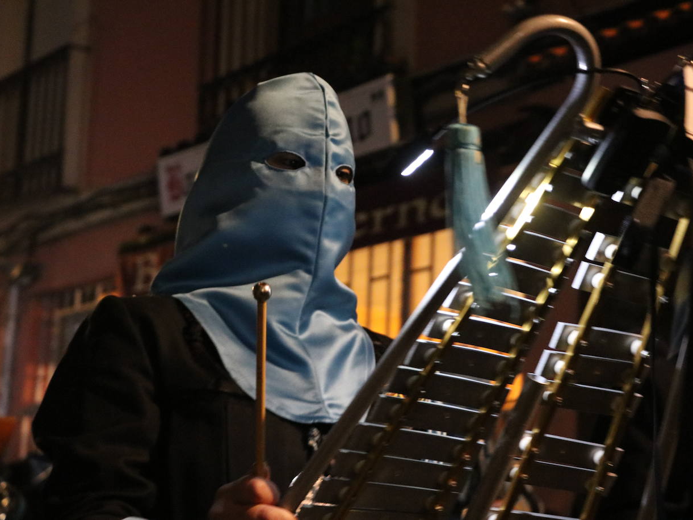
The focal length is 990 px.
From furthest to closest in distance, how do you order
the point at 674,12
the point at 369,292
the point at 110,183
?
the point at 110,183, the point at 369,292, the point at 674,12

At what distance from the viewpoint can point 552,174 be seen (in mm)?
1181

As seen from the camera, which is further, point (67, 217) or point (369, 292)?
point (67, 217)

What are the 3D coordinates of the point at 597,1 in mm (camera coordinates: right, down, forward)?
(1194, -1225, 4730)

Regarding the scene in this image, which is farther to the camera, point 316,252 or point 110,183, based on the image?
point 110,183

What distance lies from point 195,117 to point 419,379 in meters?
6.43

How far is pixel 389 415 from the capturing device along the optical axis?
1.08 m

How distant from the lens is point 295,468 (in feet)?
4.76

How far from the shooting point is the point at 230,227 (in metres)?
1.55

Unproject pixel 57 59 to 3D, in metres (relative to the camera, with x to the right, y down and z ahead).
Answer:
(-2.48, -1.72, 8.54)

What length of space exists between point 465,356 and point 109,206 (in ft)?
22.6

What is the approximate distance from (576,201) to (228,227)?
0.58 meters

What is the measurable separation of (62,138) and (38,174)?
1.66ft

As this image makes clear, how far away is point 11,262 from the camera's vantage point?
8.69 m

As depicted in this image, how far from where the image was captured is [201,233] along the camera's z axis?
160cm

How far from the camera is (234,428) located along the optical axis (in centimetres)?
143

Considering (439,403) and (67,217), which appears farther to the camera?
(67,217)

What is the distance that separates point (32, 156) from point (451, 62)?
4.82 meters

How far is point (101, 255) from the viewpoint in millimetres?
7887

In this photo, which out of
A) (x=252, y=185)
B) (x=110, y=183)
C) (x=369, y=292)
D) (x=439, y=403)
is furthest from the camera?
(x=110, y=183)

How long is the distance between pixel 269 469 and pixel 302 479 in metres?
0.27

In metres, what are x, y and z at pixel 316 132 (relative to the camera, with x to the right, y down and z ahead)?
(-0.05, -0.21, 1.65)

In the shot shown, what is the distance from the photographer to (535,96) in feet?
16.0
